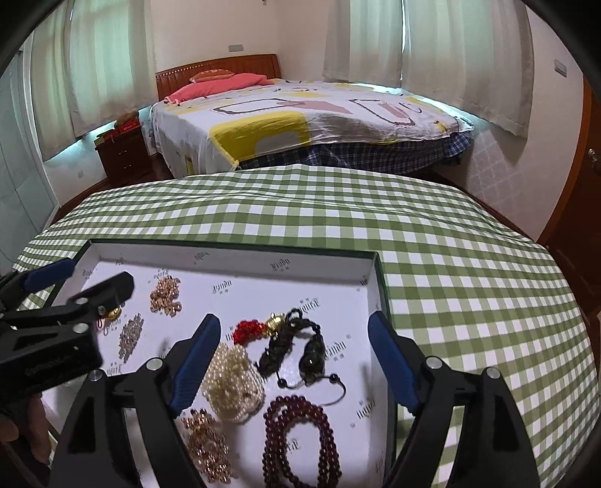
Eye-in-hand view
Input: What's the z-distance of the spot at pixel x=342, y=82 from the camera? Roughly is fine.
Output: It's about 146 centimeters away.
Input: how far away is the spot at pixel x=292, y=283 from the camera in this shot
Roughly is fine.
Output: Approximately 20 centimeters.
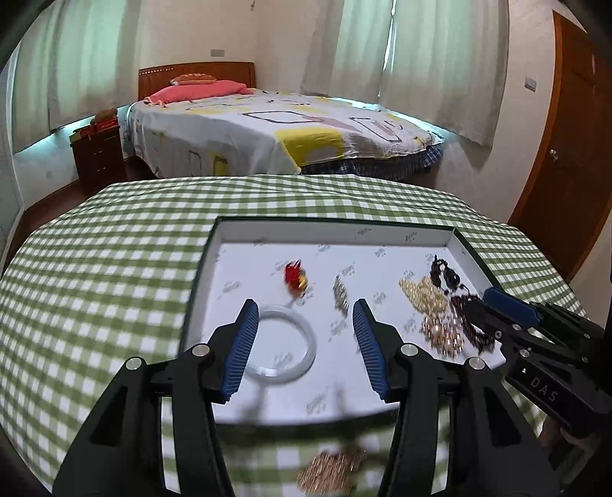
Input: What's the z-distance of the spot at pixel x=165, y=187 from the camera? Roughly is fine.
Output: It's about 39 centimeters away.
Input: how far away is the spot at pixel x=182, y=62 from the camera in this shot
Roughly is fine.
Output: Approximately 157 centimeters.
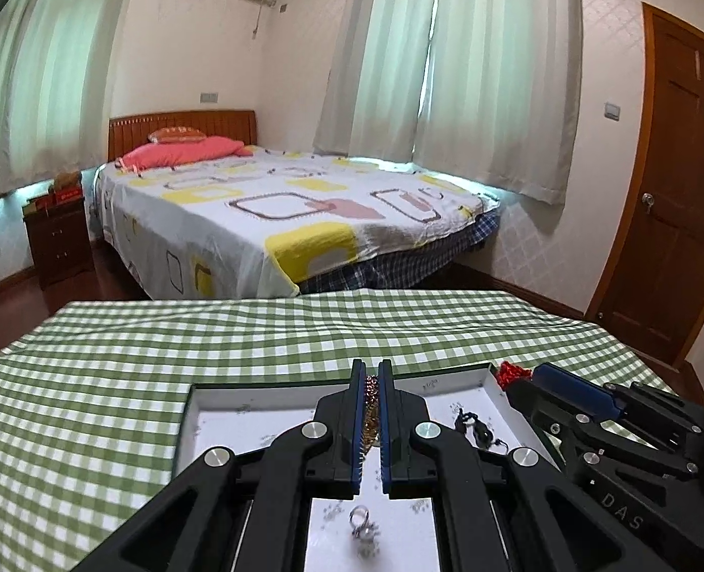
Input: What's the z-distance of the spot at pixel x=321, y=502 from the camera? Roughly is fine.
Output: It's about 21 centimeters away.
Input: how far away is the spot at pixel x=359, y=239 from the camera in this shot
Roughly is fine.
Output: Approximately 67 centimeters.
